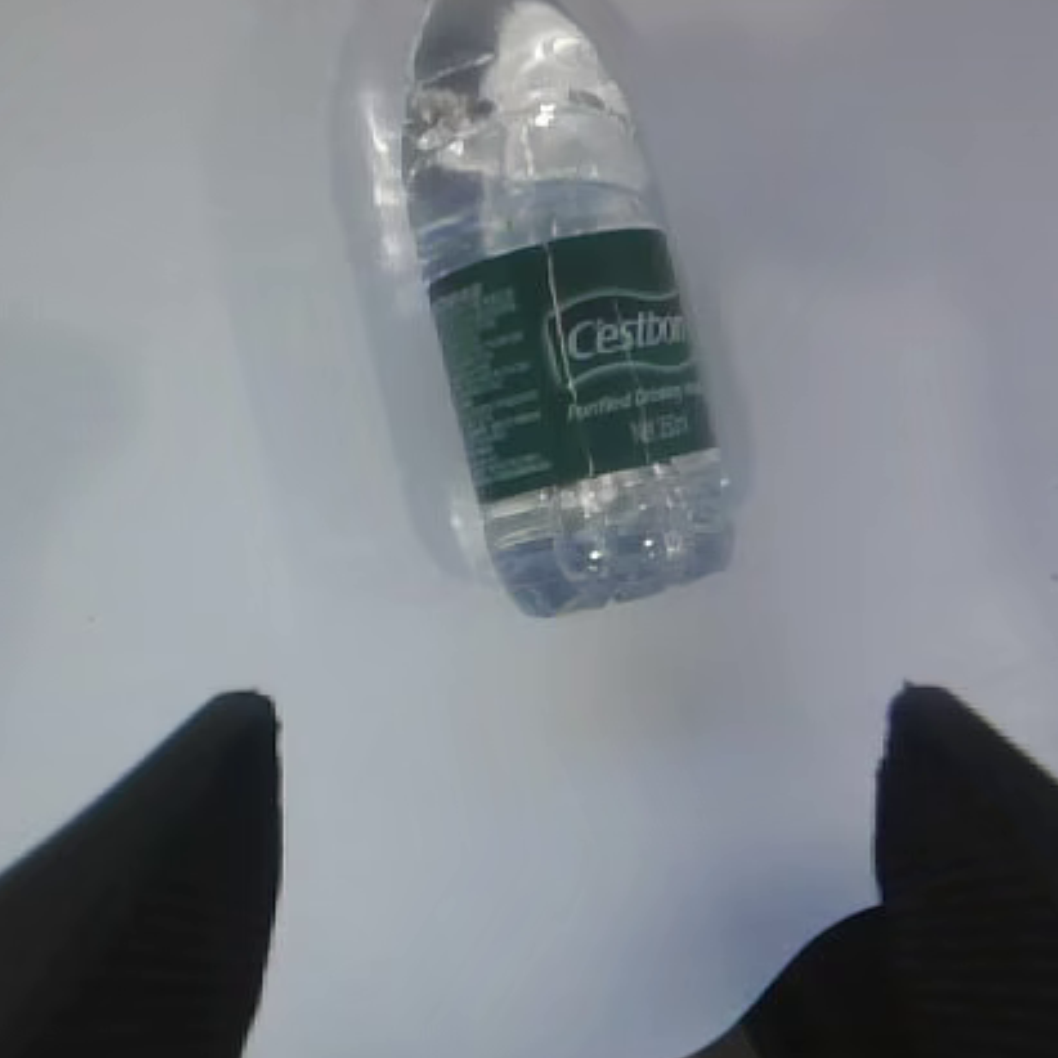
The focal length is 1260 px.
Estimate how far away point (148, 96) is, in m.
0.330
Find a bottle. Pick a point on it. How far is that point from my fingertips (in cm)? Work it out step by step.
Where the fingertips would meet: at (580, 781), depth ≈ 12.0 cm
Bottle: at (547, 271), depth ≈ 27.9 cm
Ahead = object depth - fingertip depth = 27.9 - 12.0 = 15.9 cm
Right of the fingertips ≈ -0.4 cm
Down from the fingertips ≈ -7.1 cm
Straight-line distance = sqrt(ahead^2 + right^2 + down^2) = sqrt(15.9^2 + (-0.4)^2 + (-7.1)^2) = 17.4 cm
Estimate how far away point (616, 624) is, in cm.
33.7
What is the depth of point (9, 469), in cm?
32.4
